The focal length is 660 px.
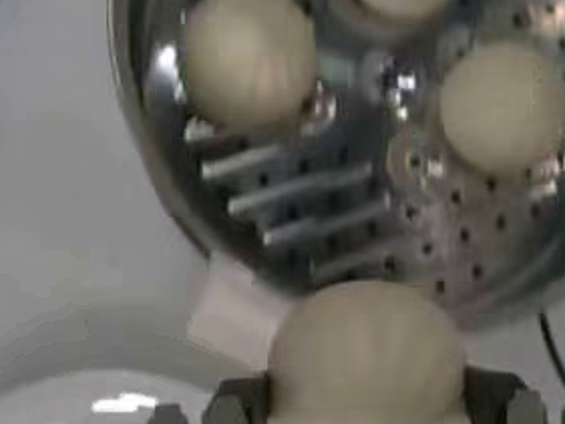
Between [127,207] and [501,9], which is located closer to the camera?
[501,9]

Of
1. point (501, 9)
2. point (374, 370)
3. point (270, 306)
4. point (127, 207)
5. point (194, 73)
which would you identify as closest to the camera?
point (374, 370)

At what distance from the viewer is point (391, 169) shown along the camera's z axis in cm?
38.2

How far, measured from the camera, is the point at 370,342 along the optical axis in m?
0.229

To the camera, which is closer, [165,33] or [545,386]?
[165,33]

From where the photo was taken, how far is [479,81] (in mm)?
356

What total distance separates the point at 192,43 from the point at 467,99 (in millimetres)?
149

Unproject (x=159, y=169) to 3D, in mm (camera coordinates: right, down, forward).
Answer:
(-54, -19, 307)

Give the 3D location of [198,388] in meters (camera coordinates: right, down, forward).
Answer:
(-0.060, 0.128, 0.481)

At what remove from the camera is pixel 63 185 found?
0.519m

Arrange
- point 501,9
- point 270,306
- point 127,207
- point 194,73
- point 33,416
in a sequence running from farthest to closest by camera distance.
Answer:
point 127,207
point 33,416
point 501,9
point 194,73
point 270,306

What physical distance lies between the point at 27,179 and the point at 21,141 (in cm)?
2.9

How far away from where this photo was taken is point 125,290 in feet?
1.674

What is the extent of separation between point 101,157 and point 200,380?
0.185 m

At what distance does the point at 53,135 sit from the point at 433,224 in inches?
11.99

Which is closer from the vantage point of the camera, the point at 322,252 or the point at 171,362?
the point at 322,252

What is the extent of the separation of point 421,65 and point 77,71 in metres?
0.279

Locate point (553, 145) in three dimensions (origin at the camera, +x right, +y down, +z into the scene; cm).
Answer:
(15.3, -3.7, 36.1)

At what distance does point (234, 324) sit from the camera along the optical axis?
0.319 m

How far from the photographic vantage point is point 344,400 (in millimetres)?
224

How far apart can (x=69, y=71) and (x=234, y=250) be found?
27.9 centimetres

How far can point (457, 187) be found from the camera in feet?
1.247

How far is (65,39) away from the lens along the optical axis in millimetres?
537
